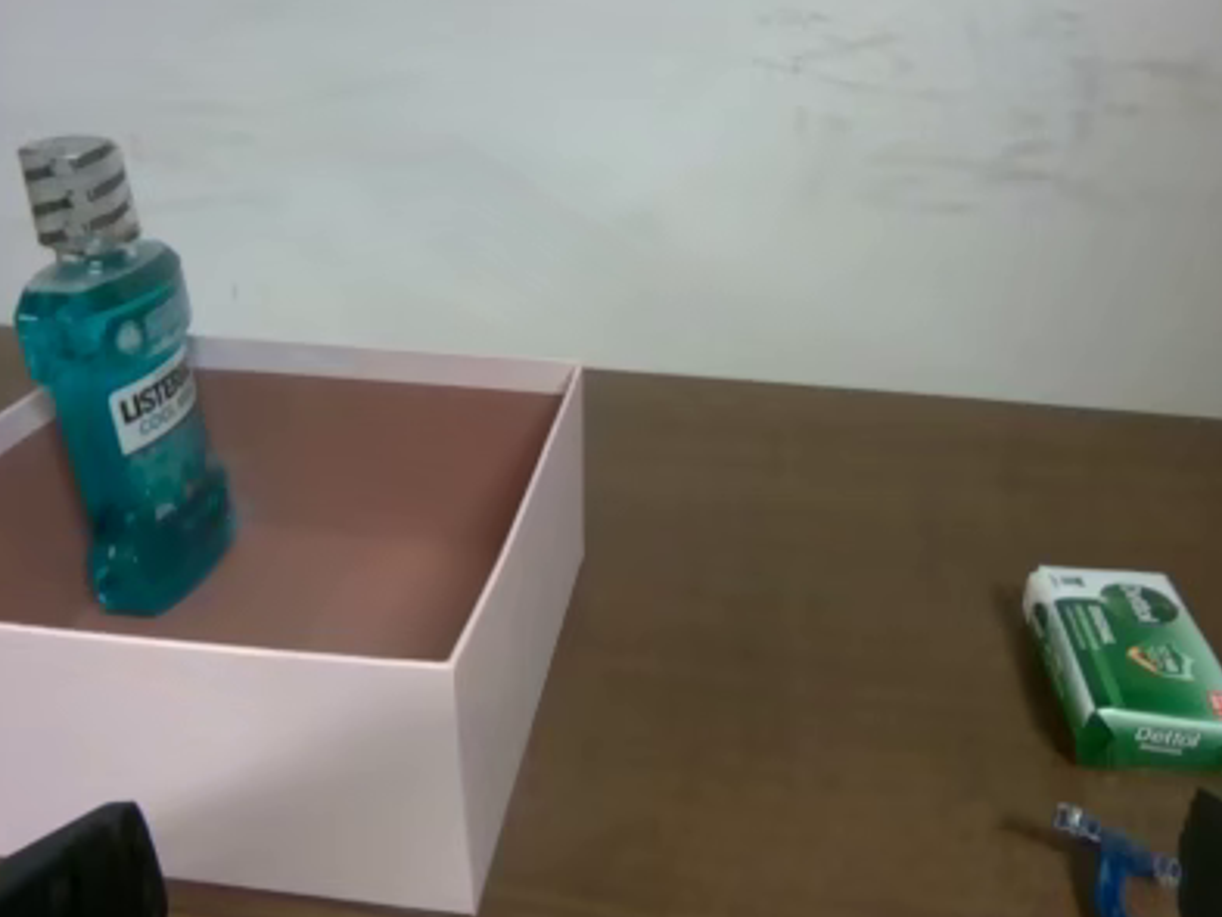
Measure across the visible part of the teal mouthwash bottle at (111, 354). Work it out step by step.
True size: about 17.4 cm
Opposite edges: (61, 139), (169, 605)
Size in pixels = sqrt((169 - 61)^2 + (605 - 139)^2) = 478 px
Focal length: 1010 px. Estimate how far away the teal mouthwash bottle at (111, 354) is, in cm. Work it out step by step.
Depth = focal length * true size / size in pixels = 1010 * 17.4 / 478 = 36.8 cm
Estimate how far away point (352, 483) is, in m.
0.439
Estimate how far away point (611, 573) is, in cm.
44.2
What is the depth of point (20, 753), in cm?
27.0
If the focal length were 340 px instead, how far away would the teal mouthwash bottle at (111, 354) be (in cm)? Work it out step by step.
Depth = focal length * true size / size in pixels = 340 * 17.4 / 478 = 12.4 cm
